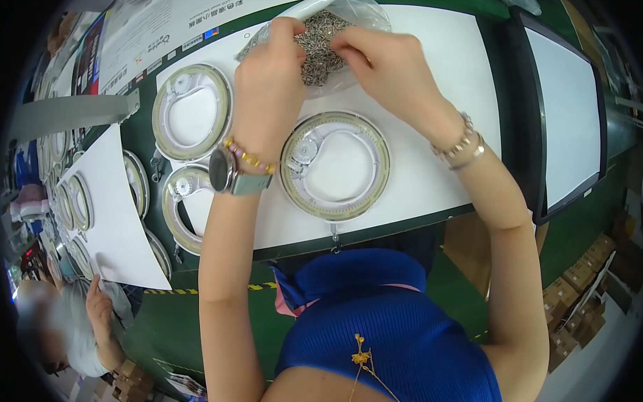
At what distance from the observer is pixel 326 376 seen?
15.2 cm

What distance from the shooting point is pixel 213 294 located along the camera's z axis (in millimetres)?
203

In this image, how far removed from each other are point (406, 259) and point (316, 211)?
23.5 cm

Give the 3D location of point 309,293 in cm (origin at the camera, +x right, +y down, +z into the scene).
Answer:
(-2.3, 17.1, 37.2)

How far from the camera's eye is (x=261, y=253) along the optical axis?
12.07 inches

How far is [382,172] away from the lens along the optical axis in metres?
0.244

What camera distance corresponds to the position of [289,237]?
29.5 centimetres

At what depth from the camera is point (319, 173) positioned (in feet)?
0.870

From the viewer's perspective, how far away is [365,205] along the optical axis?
0.844 feet

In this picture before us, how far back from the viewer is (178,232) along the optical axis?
0.893 ft

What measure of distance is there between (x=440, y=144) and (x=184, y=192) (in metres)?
0.309

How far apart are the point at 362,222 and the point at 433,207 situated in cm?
10.7

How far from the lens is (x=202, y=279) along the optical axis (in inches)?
8.11

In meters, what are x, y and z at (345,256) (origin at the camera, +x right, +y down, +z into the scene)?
(0.043, 0.102, 0.383)

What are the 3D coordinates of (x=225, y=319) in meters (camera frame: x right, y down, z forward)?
(-0.110, 0.133, 0.199)
